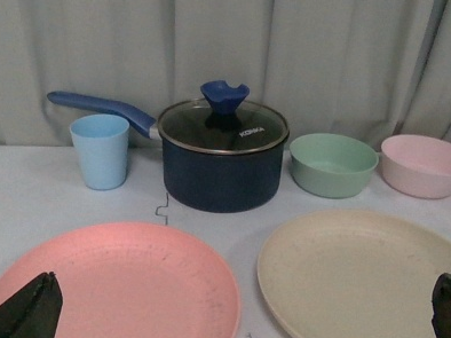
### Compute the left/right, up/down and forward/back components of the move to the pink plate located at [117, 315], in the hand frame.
left by 8.0 cm / down by 24.8 cm / forward by 22.4 cm

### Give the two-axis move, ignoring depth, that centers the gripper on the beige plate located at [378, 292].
right by 17.2 cm / down by 25.0 cm

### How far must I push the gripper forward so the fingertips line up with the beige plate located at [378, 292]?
25.5 cm

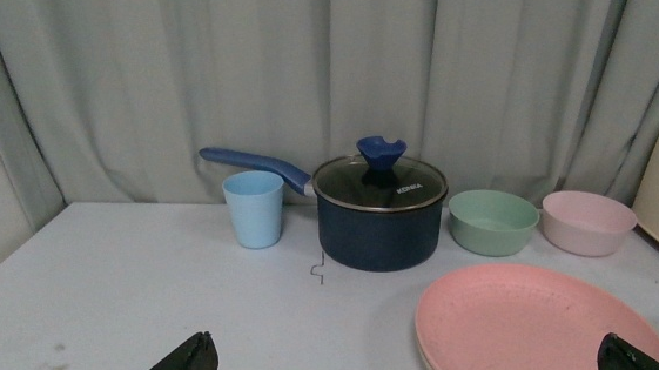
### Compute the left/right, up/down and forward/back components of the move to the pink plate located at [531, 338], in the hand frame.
right by 16.7 cm / down by 24.8 cm / forward by 27.3 cm

